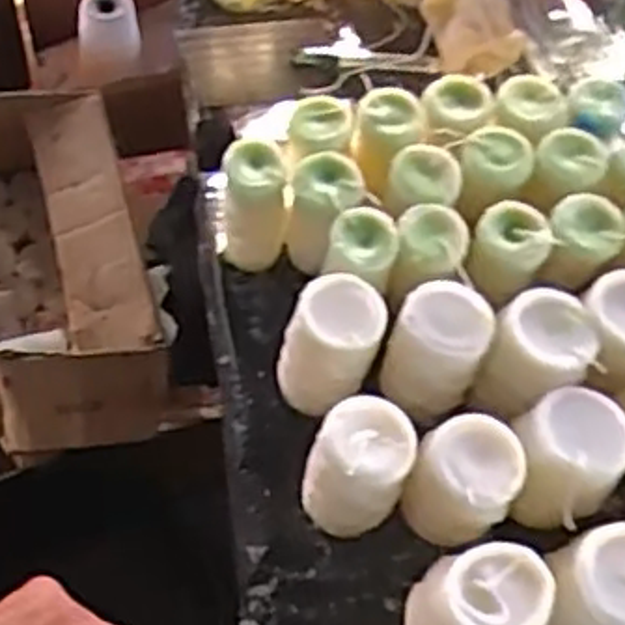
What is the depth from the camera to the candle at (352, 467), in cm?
68.7
